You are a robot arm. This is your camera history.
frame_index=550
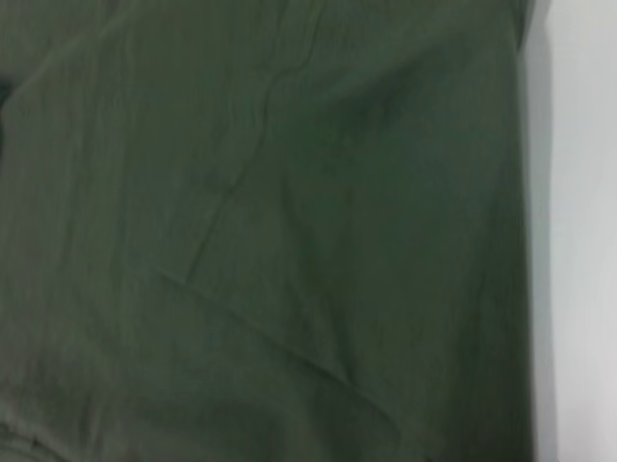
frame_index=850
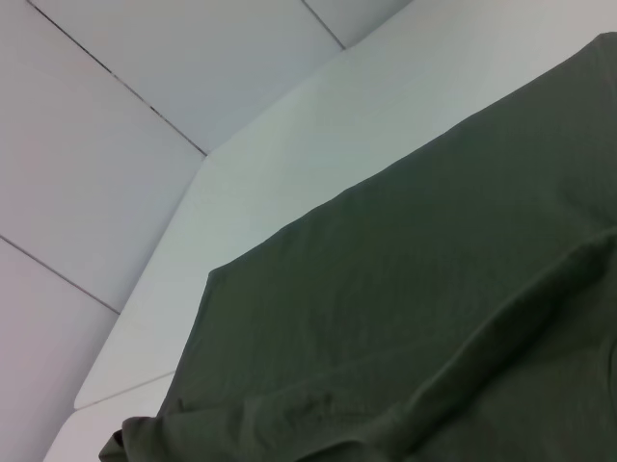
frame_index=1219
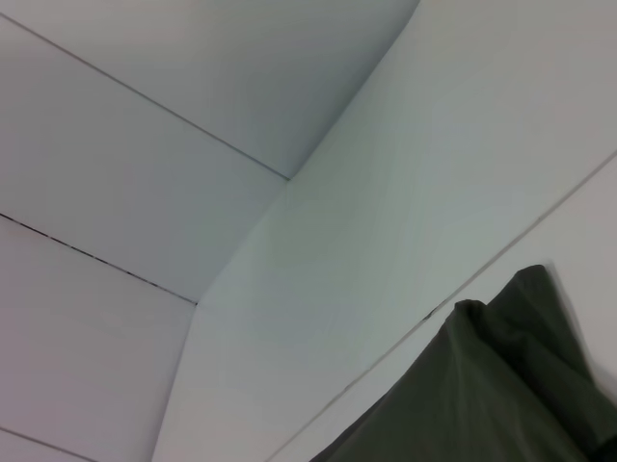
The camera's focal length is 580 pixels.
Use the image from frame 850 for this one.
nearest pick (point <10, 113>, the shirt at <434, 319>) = the shirt at <434, 319>
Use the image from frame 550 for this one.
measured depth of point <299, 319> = 26.2 centimeters
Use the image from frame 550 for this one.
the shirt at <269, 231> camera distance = 27.7 centimeters
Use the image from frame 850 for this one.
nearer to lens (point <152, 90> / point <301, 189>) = point <301, 189>
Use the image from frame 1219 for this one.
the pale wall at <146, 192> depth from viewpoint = 105.2 centimeters
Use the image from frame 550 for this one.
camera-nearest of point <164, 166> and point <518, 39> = point <518, 39>
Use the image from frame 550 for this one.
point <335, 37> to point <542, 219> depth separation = 5.3 centimeters
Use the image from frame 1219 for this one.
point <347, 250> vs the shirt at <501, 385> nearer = the shirt at <501, 385>
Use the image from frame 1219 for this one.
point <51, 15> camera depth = 84.9 centimeters
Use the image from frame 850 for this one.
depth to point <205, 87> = 104.4 centimeters
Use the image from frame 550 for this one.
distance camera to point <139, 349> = 30.1 centimeters
